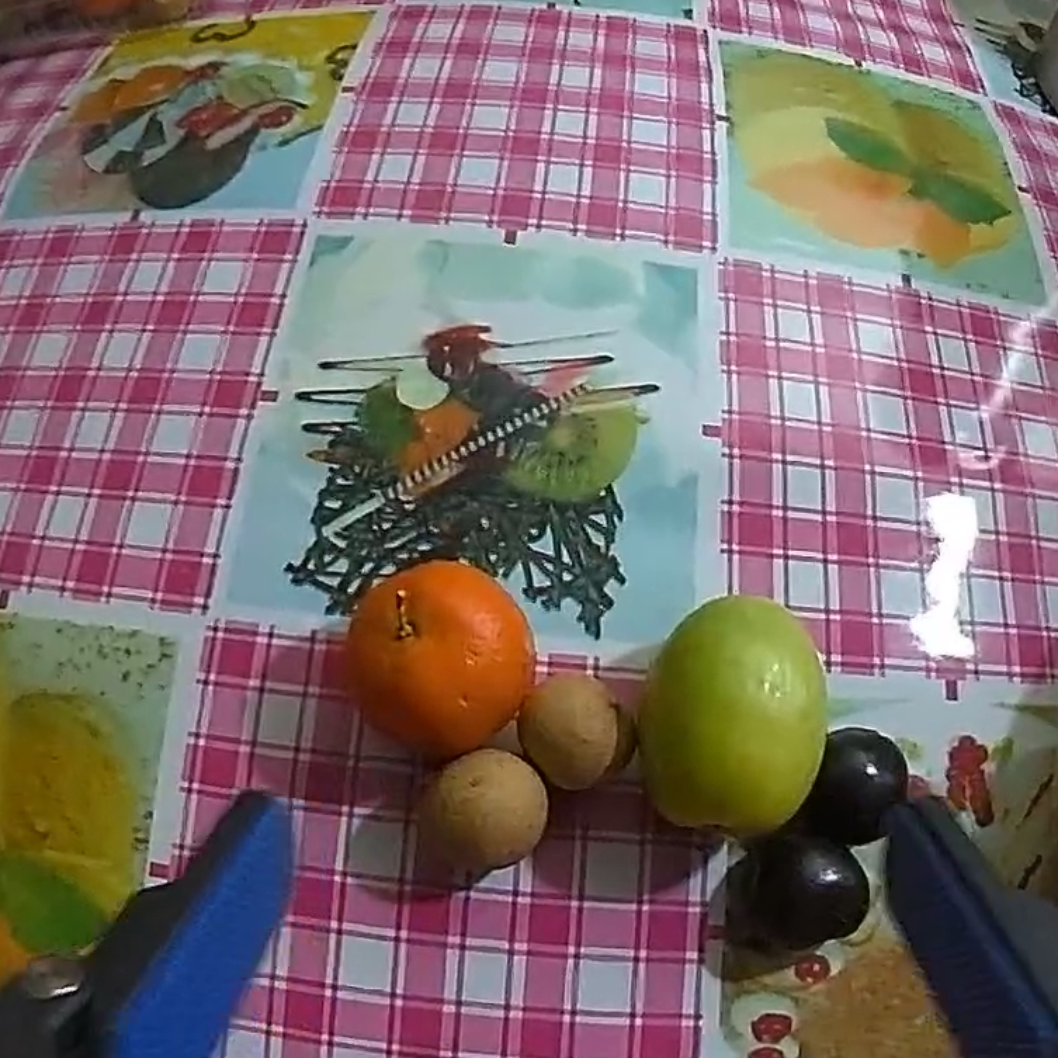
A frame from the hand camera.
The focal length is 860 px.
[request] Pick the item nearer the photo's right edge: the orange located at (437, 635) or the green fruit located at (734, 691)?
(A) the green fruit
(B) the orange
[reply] (A) the green fruit
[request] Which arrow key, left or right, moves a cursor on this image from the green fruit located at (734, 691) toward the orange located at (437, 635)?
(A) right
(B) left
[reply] (B) left
